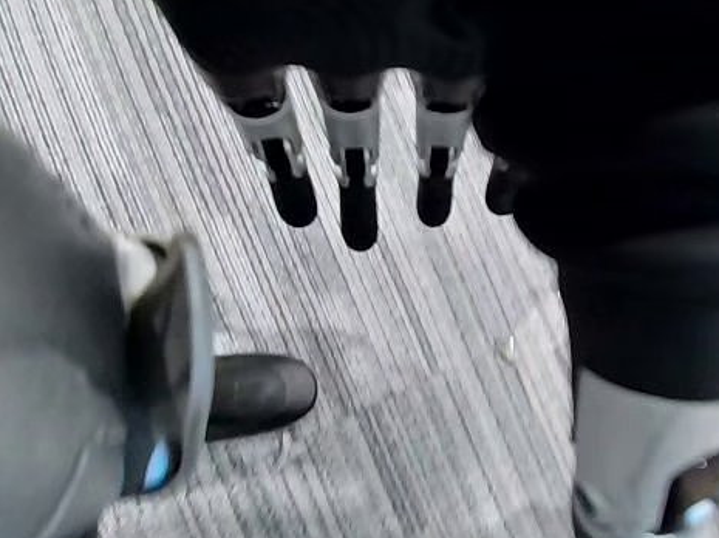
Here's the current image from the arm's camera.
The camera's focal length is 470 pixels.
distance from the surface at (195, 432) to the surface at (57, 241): 4.4 centimeters
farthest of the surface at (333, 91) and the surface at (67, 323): the surface at (333, 91)
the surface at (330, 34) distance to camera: 6.8 centimeters
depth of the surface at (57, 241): 9.1 centimeters
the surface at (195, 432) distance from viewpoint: 10.0 centimeters
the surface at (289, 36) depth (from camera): 7.1 centimeters
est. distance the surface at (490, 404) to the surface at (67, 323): 42.3 centimeters
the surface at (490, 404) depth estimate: 44.8 centimeters
